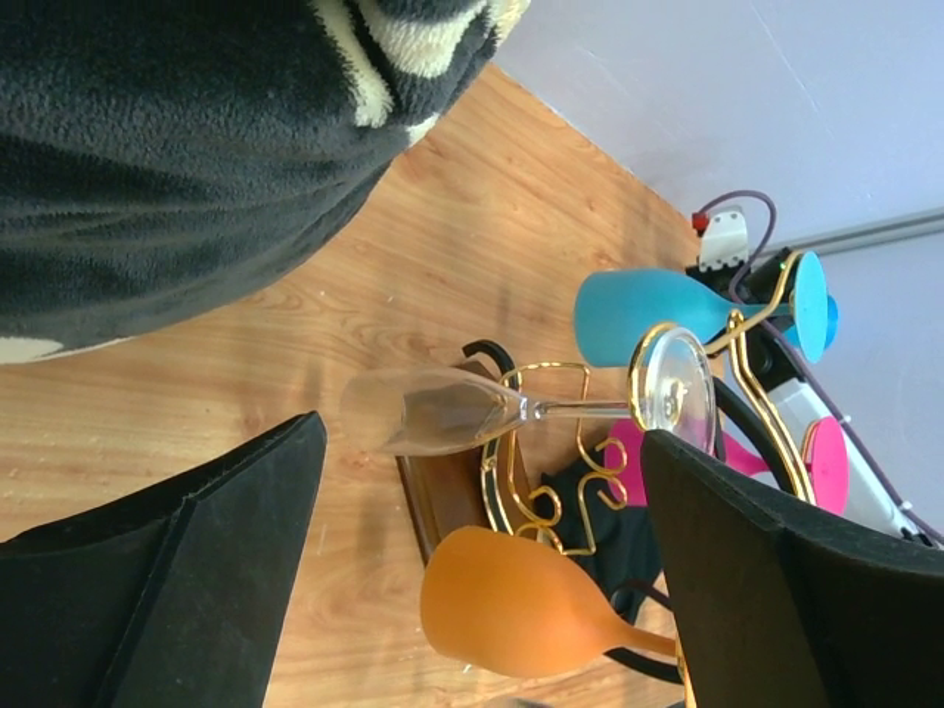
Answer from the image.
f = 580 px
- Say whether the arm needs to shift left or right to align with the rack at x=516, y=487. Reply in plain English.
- The rack at x=516, y=487? right.
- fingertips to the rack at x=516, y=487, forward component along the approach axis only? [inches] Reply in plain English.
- It's 6.8 in.
